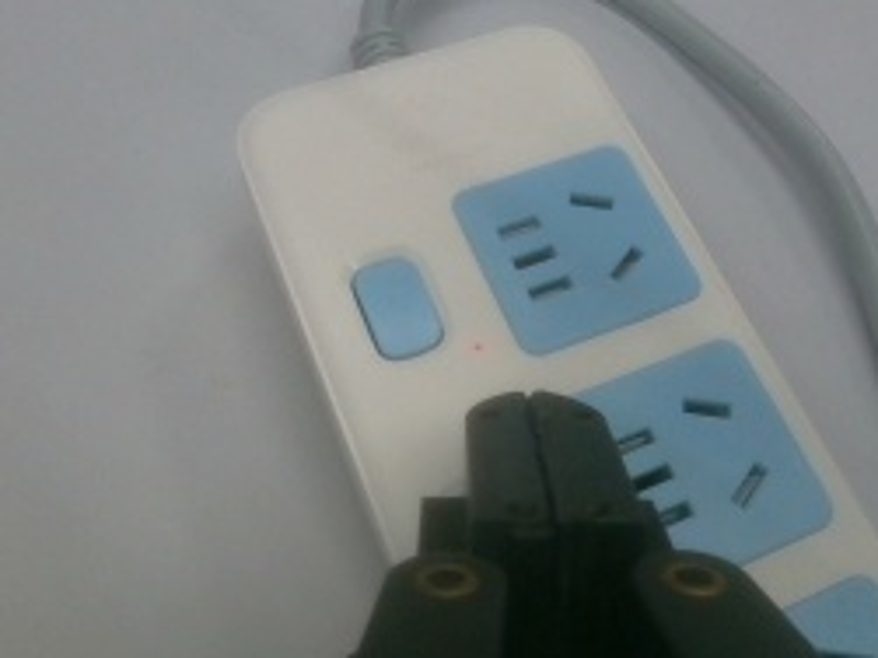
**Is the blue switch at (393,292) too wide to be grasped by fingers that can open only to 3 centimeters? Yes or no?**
no

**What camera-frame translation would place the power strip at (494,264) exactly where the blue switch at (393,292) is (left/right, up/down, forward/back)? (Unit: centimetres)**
left 1.7 centimeters, then down 0.5 centimeters, then back 0.3 centimeters

